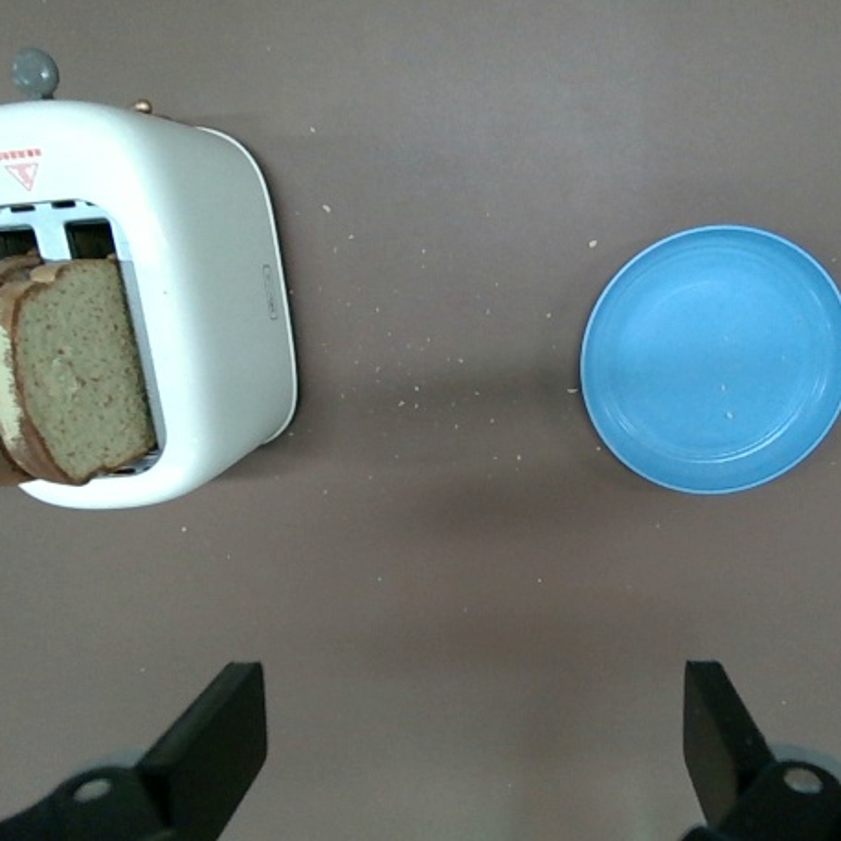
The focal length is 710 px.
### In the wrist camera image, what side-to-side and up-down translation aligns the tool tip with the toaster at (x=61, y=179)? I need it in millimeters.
Left: 227 millimeters; up: 162 millimeters

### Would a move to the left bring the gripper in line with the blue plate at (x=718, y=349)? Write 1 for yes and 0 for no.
0

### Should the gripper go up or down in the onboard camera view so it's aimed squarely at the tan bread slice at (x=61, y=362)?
Up

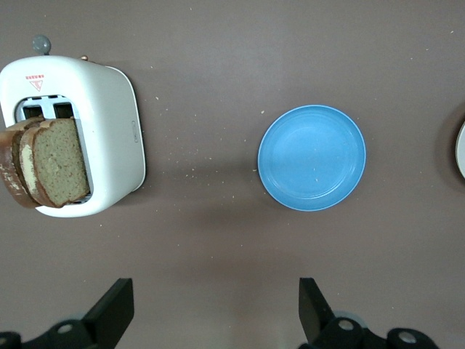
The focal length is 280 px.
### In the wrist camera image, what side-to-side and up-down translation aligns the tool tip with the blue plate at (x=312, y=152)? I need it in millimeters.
Right: 157 millimeters; up: 77 millimeters

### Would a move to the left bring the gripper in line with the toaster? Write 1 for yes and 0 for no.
1

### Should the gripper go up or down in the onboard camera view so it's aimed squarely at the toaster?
Up

